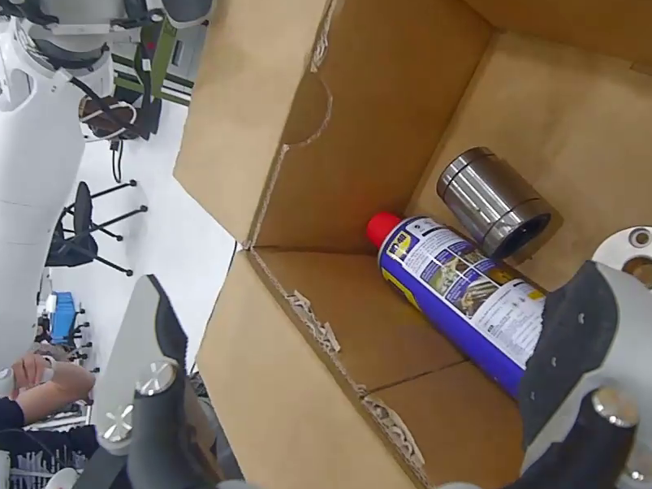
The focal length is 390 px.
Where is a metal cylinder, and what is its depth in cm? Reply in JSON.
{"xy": [491, 200], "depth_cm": 26.1}
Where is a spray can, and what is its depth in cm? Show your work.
Pixel: (477, 300)
Edges: (431, 321), (488, 258)
Apparent span = sqrt((488 - 431)^2 + (321 - 258)^2) = 85 px
Real span: about 6.0 cm
Distance from the camera = focal length * real span / apparent span = 390 * 6.0 / 85 = 27.5 cm
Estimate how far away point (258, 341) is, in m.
0.270
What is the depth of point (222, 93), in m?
0.301
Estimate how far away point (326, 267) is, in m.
0.313
